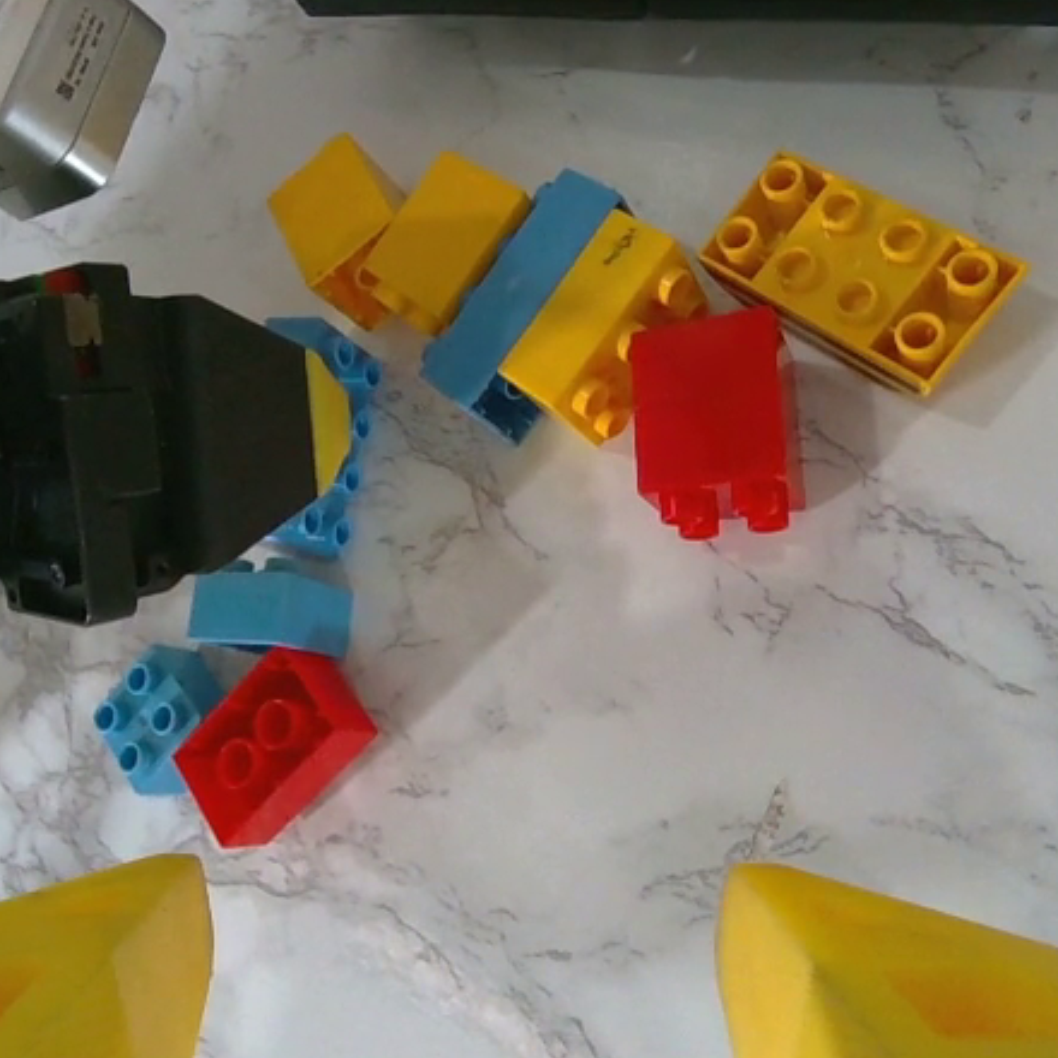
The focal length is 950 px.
In this image, the depth of the yellow lego at (888, 284) is roughly 8.0 inches.
Measured across, the yellow brick at (441, 246) comes to 1.7 inches.
